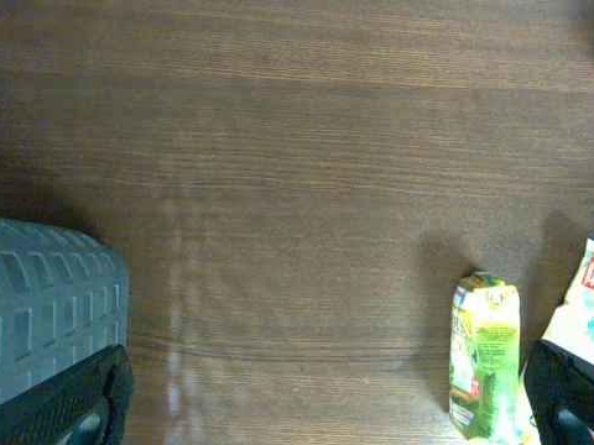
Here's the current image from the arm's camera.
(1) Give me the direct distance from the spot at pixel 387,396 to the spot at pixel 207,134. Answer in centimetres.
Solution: Best guess: 30.6 cm.
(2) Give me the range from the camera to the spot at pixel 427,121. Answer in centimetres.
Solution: 38.0 cm.
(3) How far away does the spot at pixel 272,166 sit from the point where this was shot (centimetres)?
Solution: I'd say 39.2 cm.
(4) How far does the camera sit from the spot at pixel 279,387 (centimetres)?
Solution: That's 38.5 cm.
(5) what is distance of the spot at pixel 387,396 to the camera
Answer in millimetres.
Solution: About 376 mm from the camera.
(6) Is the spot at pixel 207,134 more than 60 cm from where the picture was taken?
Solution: nope
